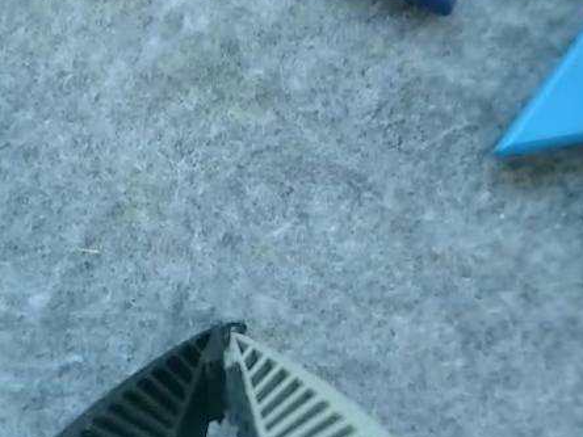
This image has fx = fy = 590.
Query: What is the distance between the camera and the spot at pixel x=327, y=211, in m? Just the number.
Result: 0.136
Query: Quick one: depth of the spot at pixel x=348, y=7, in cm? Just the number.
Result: 14.2
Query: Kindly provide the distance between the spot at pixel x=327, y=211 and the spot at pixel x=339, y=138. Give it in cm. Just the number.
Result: 1.7
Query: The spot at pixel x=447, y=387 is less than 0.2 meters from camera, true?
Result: yes
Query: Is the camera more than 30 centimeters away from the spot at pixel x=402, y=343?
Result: no
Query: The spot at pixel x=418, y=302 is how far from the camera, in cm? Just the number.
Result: 13.0
